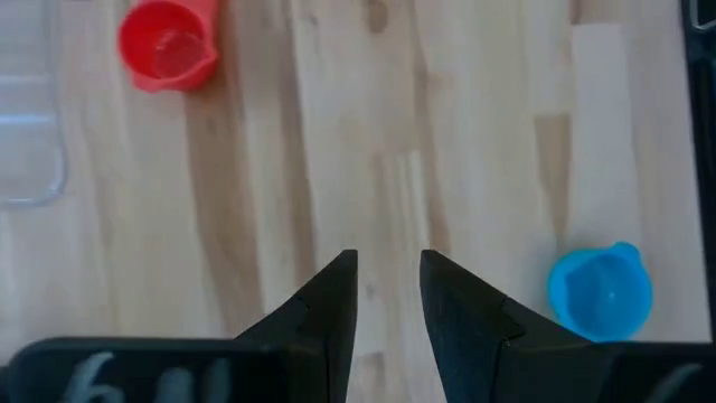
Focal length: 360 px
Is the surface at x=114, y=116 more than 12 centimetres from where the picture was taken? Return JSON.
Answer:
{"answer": true}
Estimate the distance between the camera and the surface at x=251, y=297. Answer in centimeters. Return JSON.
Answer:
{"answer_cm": 27.8}
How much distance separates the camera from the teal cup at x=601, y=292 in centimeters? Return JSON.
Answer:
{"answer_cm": 26.6}
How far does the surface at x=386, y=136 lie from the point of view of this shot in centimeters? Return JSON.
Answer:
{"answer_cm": 28.3}
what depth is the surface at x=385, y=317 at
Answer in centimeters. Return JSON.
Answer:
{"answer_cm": 28.4}
